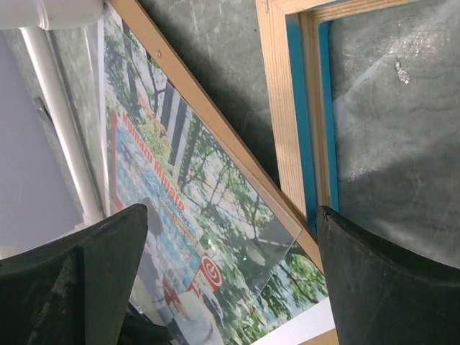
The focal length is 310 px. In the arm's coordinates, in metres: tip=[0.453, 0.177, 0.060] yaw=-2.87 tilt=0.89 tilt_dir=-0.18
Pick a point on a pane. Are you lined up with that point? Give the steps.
Pane: pixel (436, 62)
Where the gripper would land if lowered straight down: (266, 191)
Gap right in the picture ≈ 0.057 m
Gap up in the picture ≈ 0.070 m
Picture right, in the arm's axes = (cos(yaw), sin(yaw)) = (cos(-2.87), sin(-2.87)) = (-0.963, -0.268)
Picture up, in the arm's axes = (-sin(yaw), cos(yaw)) = (0.268, -0.963)
Move = gap right × picture right + gap up × picture up = 0.057 × (-0.963, -0.268) + 0.070 × (0.268, -0.963) = (-0.036, -0.083) m
New position = tip + move = (0.453, 0.177) + (-0.036, -0.083) = (0.417, 0.094) m
Length of the move = √((-0.036)² + (-0.083)²) = 0.090 m
Lined up (within 0.02 m)? 0.090 ≥ 0.02, so no
